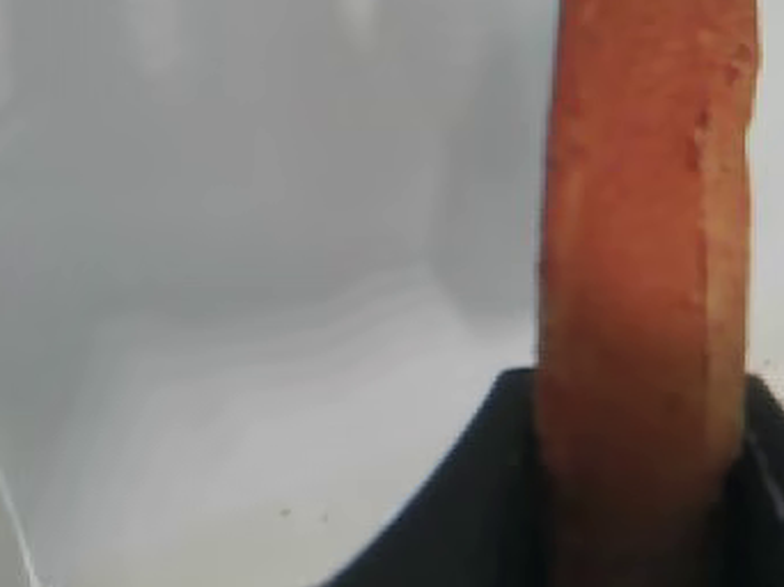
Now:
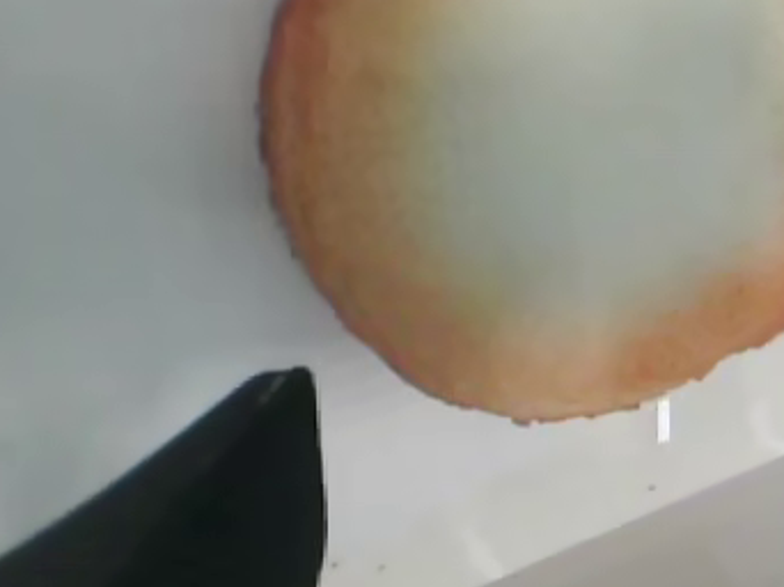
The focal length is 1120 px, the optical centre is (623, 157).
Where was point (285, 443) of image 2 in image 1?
on the gripper
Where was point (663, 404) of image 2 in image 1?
hidden
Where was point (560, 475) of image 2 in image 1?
hidden
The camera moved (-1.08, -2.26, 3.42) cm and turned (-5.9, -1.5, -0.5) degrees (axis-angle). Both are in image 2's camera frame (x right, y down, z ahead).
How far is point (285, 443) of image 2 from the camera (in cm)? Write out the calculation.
Same point in image 1: it moves with the camera, so can't triangulate
Depth: about 10.7 cm
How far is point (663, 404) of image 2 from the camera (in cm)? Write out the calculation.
Same point in image 1: hidden, so can't triangulate
Depth: about 19.7 cm
